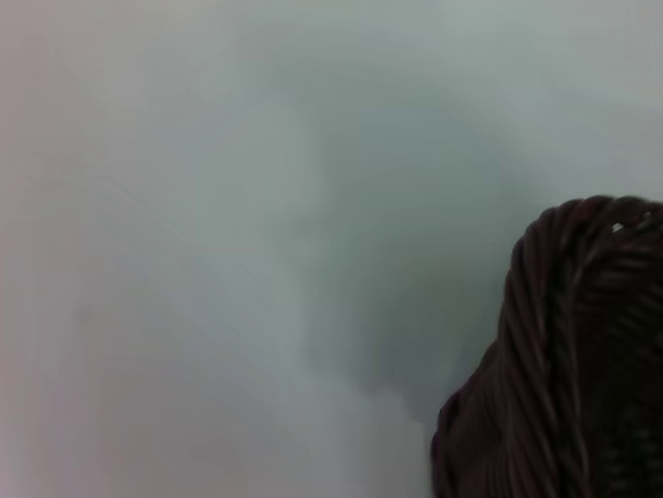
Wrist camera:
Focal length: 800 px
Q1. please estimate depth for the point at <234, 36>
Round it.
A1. 0.32m

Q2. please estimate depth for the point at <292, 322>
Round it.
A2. 0.29m

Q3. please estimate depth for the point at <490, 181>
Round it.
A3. 0.34m

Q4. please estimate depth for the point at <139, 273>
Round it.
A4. 0.28m

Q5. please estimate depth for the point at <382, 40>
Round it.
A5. 0.34m

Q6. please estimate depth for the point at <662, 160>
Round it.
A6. 0.37m

